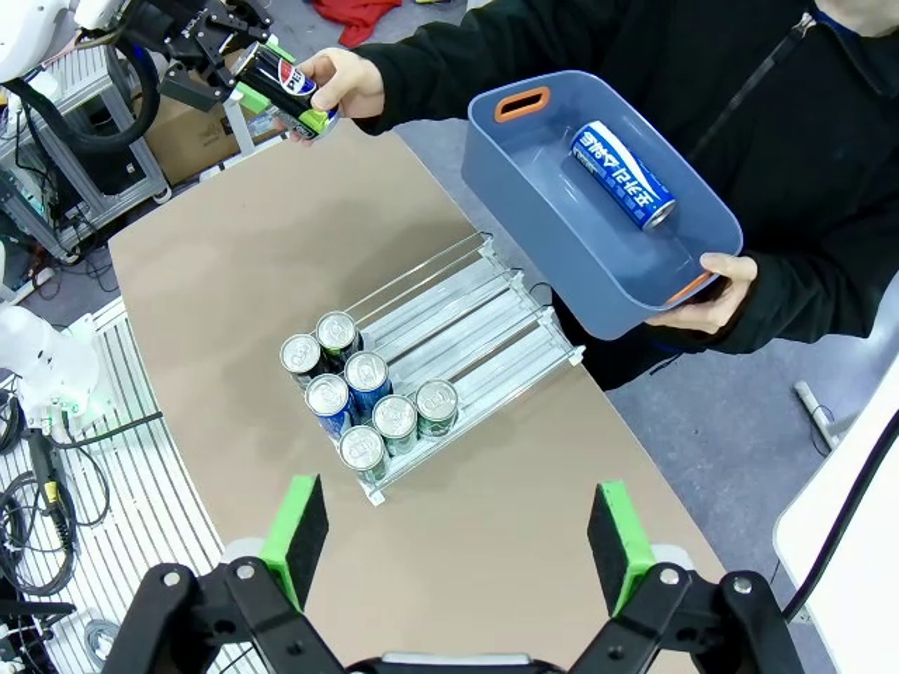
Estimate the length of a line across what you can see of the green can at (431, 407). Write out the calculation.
Real size ≈ 4.5 cm
Opposite edges: (417, 407), (457, 407)
Apparent size = 457 − 417 = 40 px
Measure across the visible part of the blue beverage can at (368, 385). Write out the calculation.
Real size ≈ 4.8 cm
Opposite edges: (350, 391), (389, 379)
Apparent size = √((389 − 350)² + (391 − 379)²) = 41 px
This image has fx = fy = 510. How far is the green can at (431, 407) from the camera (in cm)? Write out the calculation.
Depth = focal length × real size / apparent size = 510 × 4.5 / 40 = 57.4 cm
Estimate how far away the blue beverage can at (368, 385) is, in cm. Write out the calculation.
Depth = focal length × real size / apparent size = 510 × 4.8 / 41 = 59.7 cm
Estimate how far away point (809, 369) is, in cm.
178.9
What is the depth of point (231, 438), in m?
0.69
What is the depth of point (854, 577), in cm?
63.9
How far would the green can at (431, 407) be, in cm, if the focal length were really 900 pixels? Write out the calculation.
Depth = focal length × real size / apparent size = 900 × 4.5 / 40 = 101.2 cm
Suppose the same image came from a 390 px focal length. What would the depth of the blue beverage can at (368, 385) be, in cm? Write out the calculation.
Depth = focal length × real size / apparent size = 390 × 4.8 / 41 = 45.7 cm
